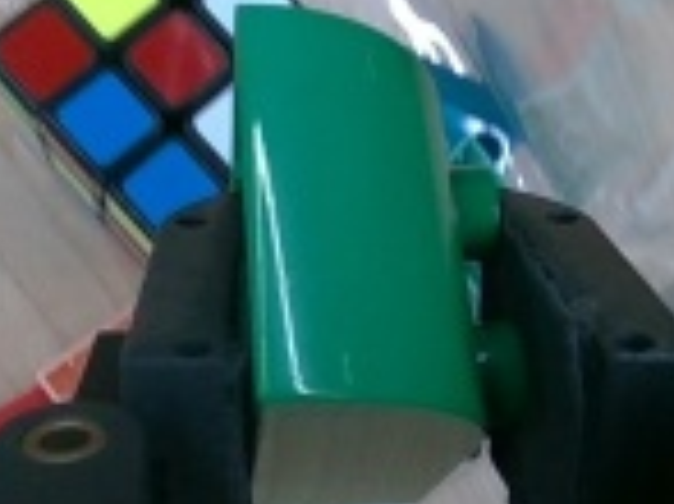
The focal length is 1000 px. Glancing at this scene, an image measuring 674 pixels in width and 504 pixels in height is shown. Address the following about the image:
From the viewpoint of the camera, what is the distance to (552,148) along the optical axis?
270mm

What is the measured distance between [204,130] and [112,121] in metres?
0.018

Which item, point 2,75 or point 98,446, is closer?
point 98,446

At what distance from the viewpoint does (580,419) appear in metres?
0.076

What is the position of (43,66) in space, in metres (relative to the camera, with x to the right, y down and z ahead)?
(-0.057, -0.036, 0.188)

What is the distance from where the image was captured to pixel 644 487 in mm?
77

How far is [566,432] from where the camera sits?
7.8cm

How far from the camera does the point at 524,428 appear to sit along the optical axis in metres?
0.089

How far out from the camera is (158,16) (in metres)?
0.194

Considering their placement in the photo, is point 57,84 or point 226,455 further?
point 57,84

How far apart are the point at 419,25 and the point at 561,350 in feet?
0.652

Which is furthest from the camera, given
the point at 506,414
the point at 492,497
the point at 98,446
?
the point at 492,497

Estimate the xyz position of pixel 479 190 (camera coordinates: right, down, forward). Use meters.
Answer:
(0.014, -0.006, 0.098)

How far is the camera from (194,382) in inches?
2.85

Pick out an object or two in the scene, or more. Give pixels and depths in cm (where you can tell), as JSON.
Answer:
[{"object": "green curved brick", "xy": [350, 235]}, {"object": "puzzle cube", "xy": [149, 61], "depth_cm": 19.3}]

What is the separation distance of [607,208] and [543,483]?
7.79 inches

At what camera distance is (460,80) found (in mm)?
243
